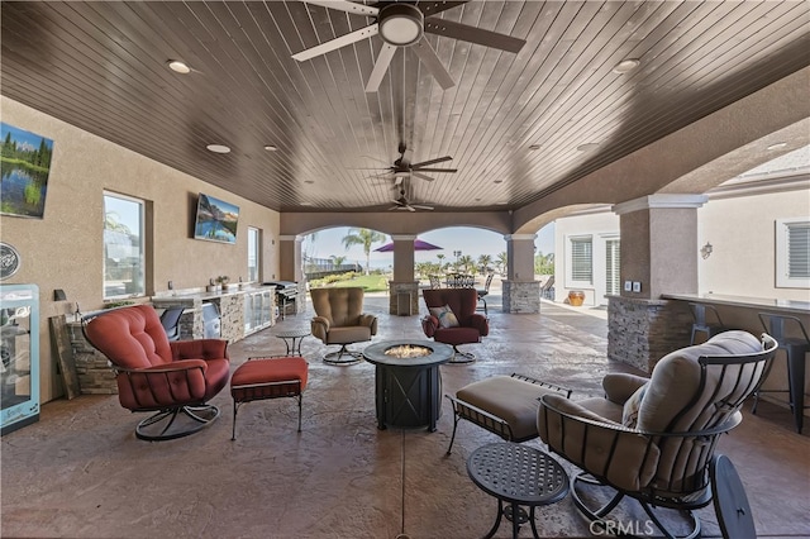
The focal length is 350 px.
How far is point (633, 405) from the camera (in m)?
1.911
